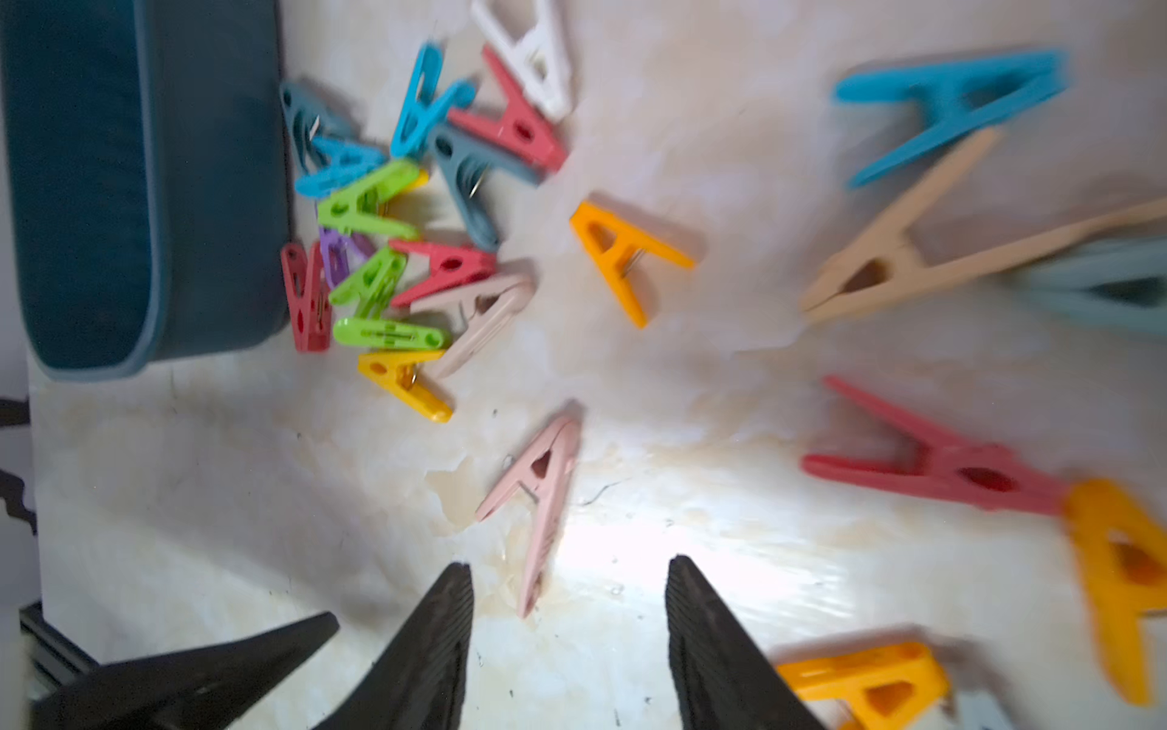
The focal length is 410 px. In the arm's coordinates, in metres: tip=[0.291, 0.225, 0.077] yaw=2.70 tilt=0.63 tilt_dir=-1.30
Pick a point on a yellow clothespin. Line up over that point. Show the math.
Yellow clothespin: pixel (613, 260)
Going straight down, the gripper lands at: (652, 498)
Offset right in the image ≈ -0.012 m
Offset up in the image ≈ 0.083 m
Image right, in the arm's axes = (cos(yaw), sin(yaw)) = (cos(2.70), sin(2.70)) = (-0.904, 0.427)
Image up, in the arm's axes = (-sin(yaw), cos(yaw)) = (-0.427, -0.904)
Move = offset right * image right + offset up * image up = -0.012 * (-0.904, 0.427) + 0.083 * (-0.427, -0.904) = (-0.025, -0.080) m
Goal = tip + move = (0.291, 0.225) + (-0.025, -0.080) = (0.266, 0.145) m
Distance to move = sqrt((-0.025)^2 + (-0.080)^2) = 0.084 m
Already lined up (within 0.02 m)? 0.084 >= 0.02, so no
